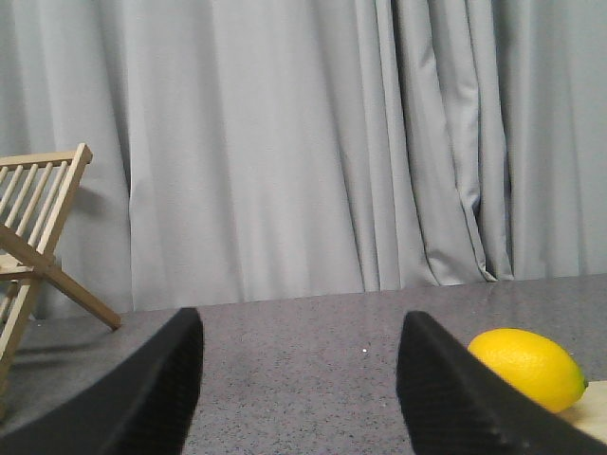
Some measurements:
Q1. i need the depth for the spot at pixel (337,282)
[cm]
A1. ~74.8 cm

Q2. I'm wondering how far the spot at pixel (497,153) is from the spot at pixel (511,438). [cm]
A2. ~68.4 cm

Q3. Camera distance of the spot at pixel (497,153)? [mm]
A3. ~691 mm

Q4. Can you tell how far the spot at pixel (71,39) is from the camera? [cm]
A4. ~69.4 cm

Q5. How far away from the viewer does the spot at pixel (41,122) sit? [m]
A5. ~0.735 m

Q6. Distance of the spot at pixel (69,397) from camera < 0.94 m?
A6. yes

